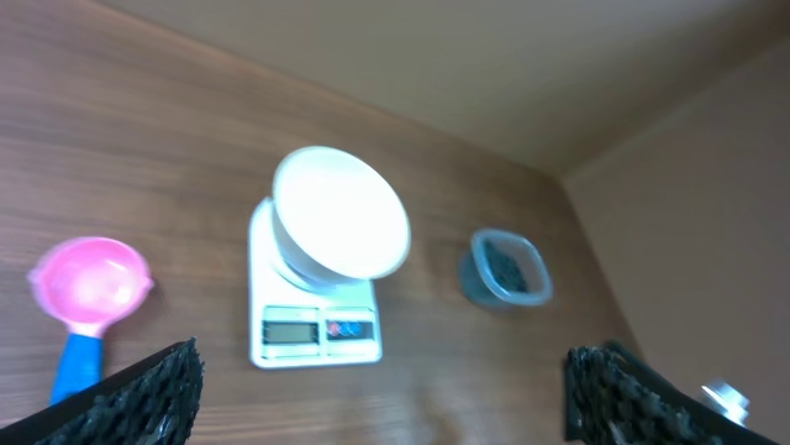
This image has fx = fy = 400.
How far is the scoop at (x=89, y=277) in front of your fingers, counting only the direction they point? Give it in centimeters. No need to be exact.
22 centimeters
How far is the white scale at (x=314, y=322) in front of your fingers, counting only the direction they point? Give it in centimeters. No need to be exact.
28 centimeters
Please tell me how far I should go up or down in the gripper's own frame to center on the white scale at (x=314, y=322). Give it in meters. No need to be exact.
down by 0.22 meters
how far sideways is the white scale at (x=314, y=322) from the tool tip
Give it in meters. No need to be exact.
left by 0.09 meters
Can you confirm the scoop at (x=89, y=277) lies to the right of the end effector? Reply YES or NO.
NO
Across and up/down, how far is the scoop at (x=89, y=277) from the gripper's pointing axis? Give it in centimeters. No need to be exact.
left by 27 centimeters and down by 13 centimeters
